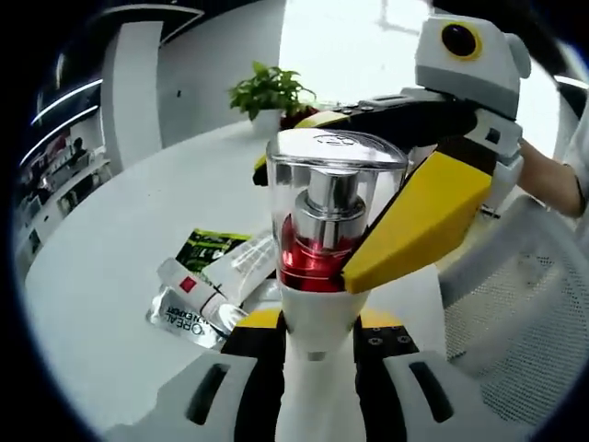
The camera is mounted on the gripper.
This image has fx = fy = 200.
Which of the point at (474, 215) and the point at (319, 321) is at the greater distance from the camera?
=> The point at (319, 321).
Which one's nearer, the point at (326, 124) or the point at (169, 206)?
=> Looks like the point at (326, 124).
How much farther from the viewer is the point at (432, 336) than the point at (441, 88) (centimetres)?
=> by 7.3 cm
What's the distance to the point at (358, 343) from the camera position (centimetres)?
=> It's 7.6 cm away.
